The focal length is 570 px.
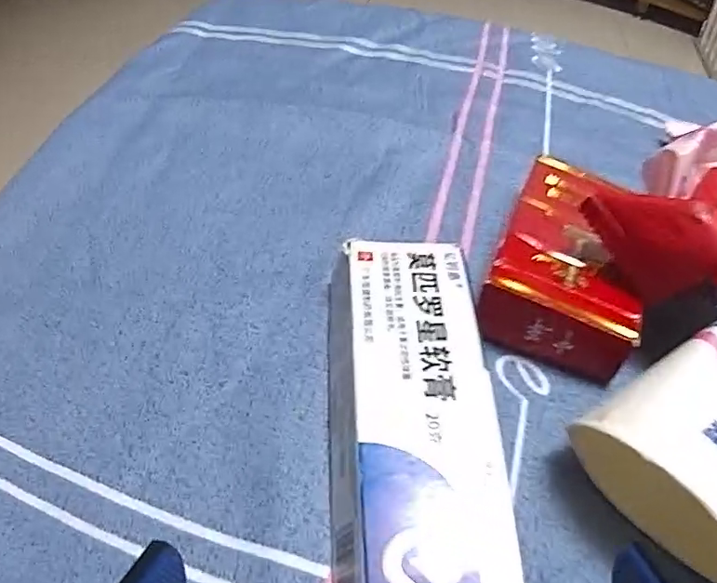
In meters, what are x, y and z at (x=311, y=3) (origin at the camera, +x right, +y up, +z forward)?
(-0.040, 0.229, 0.410)

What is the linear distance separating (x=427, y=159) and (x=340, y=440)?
6.16 inches

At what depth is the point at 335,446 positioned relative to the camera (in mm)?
168

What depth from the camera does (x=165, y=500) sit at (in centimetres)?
16.0

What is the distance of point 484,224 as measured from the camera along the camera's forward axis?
0.242 m

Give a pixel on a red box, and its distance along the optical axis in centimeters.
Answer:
[555, 287], 18.9 centimeters

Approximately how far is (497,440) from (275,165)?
172 millimetres

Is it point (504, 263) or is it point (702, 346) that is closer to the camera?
point (702, 346)

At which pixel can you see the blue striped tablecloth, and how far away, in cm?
[160, 278], 21.9 cm

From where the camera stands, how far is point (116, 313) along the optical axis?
20.8 centimetres

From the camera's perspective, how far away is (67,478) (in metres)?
0.164

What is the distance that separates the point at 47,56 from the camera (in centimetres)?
154.2

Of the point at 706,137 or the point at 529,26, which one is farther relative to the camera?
the point at 529,26

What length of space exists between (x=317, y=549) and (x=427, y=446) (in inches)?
1.74

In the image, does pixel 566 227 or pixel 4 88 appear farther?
pixel 4 88

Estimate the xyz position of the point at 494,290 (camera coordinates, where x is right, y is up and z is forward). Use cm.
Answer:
(4.5, 0.1, 18.9)

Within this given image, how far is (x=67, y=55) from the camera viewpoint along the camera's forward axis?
5.007ft

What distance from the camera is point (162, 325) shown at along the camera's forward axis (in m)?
0.204

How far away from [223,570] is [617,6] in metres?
2.254
